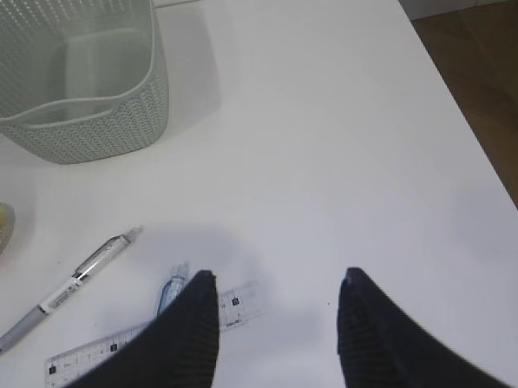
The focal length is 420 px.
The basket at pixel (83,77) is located 0.437 m from the end effector's fingertips.
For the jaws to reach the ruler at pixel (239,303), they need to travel 0.026 m left, 0.155 m down and 0.183 m forward.
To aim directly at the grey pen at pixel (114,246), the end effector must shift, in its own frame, down.
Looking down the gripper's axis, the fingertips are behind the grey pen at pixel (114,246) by 0.220 m.
